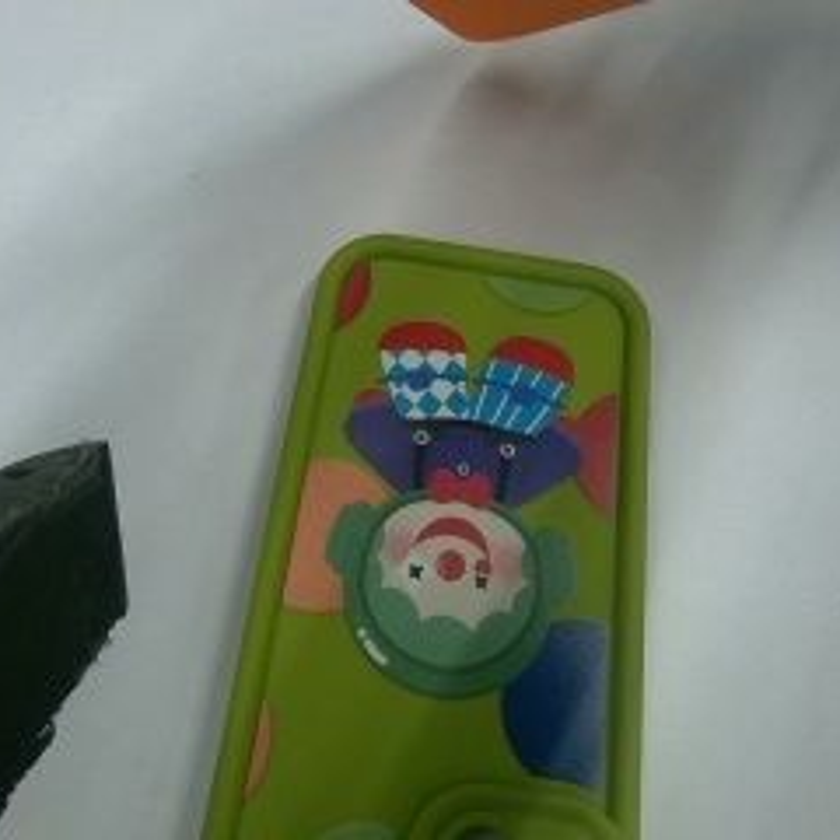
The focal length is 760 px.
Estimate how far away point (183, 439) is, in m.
0.17
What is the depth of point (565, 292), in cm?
17.3
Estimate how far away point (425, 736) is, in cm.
13.6
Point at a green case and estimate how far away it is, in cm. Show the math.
Position in the image: (435, 705)
Edges: (267, 538), (641, 546)
Apparent size = √((641 − 267)² + (546 − 538)²) = 374 px
Physical size ≈ 7.4 cm
Depth = focal length × physical size / apparent size = 760 × 7.4 / 374 = 15.0 cm
